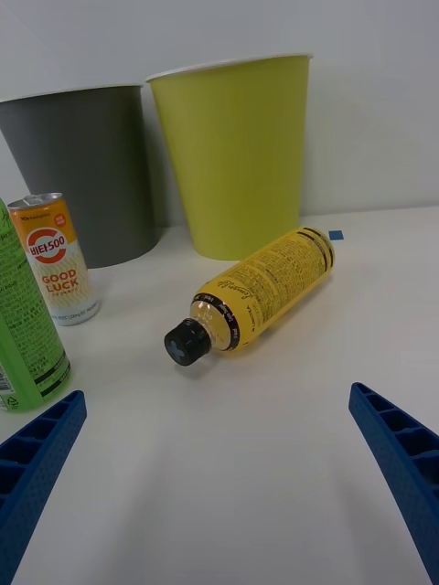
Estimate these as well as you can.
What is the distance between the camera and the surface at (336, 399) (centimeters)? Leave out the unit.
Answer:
25.4
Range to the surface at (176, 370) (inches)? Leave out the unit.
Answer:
11.9
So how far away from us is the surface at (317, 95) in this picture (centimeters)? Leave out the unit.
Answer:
52.7
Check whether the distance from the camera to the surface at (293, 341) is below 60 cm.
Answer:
yes
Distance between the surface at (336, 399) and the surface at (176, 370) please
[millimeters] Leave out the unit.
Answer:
130
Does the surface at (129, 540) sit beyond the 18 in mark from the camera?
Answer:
no
